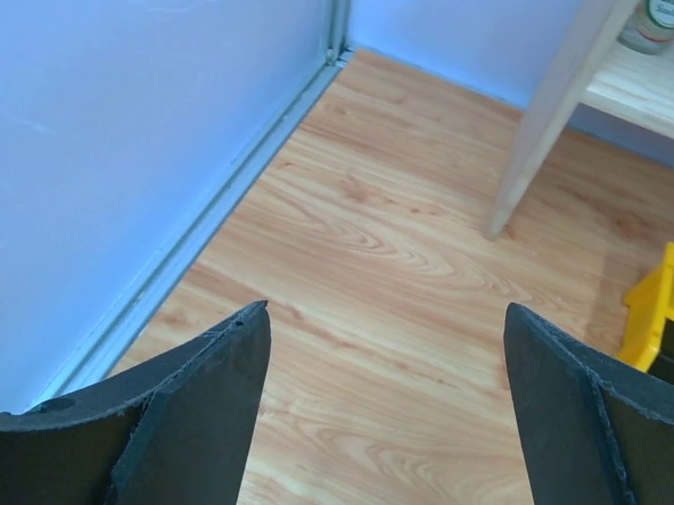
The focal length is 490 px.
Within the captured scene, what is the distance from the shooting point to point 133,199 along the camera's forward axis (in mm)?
461

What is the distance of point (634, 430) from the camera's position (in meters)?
0.067

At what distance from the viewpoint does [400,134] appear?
2.093 ft

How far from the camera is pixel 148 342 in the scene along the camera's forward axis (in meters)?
0.444

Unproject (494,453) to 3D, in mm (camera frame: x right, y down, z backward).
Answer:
(137, 175, -412)

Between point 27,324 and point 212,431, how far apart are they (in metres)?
0.365

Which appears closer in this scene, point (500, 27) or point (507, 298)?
point (507, 298)

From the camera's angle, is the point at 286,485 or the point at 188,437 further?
the point at 286,485

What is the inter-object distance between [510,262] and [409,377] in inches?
7.38

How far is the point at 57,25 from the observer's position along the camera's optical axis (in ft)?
1.062

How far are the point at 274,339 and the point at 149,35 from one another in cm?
27.1

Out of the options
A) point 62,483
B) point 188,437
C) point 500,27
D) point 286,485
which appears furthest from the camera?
point 500,27

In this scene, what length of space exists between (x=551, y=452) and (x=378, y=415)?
0.336 m

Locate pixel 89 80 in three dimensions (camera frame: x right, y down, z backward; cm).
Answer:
(-17.2, -12.1, -36.4)

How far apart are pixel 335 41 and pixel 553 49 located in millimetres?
321

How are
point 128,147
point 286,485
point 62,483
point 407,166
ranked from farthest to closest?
point 407,166 > point 128,147 > point 286,485 > point 62,483

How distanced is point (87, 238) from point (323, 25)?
0.467 metres

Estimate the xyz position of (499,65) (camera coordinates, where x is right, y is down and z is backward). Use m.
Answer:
(0.237, -0.274, -0.695)

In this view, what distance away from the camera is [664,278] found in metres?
0.445

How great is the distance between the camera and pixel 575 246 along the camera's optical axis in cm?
55.8

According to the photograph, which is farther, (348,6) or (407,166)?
(348,6)

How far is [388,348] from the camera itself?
1.516ft

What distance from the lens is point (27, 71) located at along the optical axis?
31.8 cm
